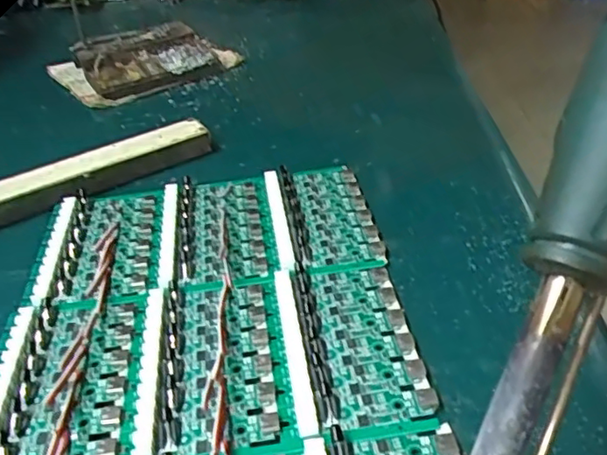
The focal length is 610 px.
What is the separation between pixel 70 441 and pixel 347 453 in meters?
0.109

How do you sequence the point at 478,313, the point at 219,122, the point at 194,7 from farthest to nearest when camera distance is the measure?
the point at 194,7, the point at 219,122, the point at 478,313

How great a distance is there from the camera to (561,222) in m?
0.174

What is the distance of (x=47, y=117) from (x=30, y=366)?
11.33 inches

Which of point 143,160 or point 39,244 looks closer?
point 39,244

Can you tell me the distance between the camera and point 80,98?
52.3 cm

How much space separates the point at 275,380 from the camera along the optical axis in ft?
0.854

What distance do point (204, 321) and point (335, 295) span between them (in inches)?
2.56

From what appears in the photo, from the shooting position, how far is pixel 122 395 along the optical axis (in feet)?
0.848

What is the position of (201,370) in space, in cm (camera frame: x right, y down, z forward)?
(-4.5, 6.3, 26.8)

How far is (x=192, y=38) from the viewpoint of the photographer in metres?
0.582

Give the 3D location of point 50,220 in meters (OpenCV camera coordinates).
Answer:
(-0.153, -0.004, 0.370)

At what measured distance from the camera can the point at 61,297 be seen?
1.020 feet

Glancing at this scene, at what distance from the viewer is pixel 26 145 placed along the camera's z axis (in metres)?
0.497

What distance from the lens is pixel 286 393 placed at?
0.833 feet

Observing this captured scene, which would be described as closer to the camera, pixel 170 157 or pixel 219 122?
pixel 170 157

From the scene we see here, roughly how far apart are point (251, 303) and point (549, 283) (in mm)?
158

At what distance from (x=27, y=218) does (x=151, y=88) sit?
0.189m

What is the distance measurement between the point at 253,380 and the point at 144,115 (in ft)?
0.983

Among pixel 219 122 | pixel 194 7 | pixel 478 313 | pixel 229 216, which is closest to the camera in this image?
pixel 478 313

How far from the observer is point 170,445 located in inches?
9.33

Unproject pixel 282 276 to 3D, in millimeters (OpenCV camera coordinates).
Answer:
(-11, 25, 308)

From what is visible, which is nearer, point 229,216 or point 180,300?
point 180,300
